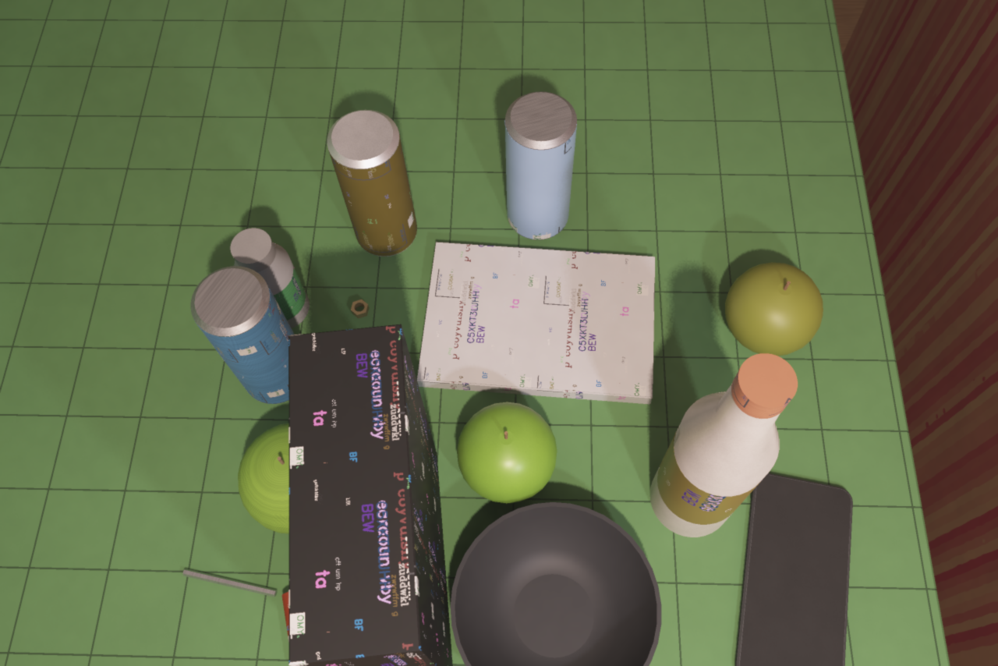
| straight-line distance the bowl @ (555, 593) to the bottle @ (274, 271) | 312 mm |
| camera-to-bottle @ (274, 271) distance | 666 mm |
| the box @ (362, 506) distance from viewpoint | 436 mm |
